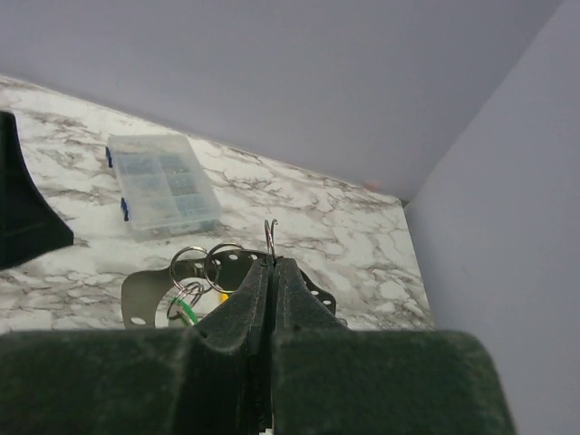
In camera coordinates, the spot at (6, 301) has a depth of 40 cm.
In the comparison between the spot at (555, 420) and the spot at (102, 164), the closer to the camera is the spot at (555, 420).
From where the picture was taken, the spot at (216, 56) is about 63 cm away.
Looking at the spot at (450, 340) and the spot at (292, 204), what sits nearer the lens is the spot at (450, 340).
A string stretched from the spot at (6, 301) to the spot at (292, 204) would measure 45 cm.
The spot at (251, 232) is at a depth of 61 cm.
